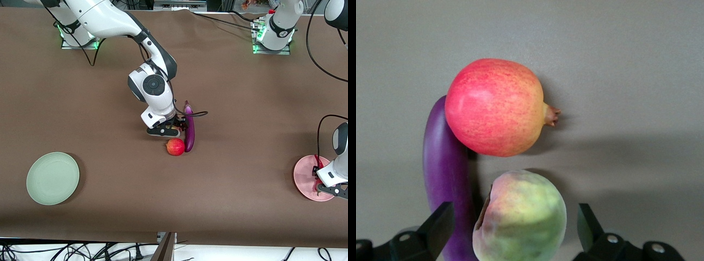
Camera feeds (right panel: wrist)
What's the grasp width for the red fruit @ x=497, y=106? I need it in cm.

7.3 centimeters

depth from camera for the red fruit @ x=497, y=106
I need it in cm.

13.8 centimeters

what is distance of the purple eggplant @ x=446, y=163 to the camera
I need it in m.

0.180 meters

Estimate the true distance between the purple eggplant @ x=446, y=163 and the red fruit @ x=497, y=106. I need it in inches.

3.1 inches

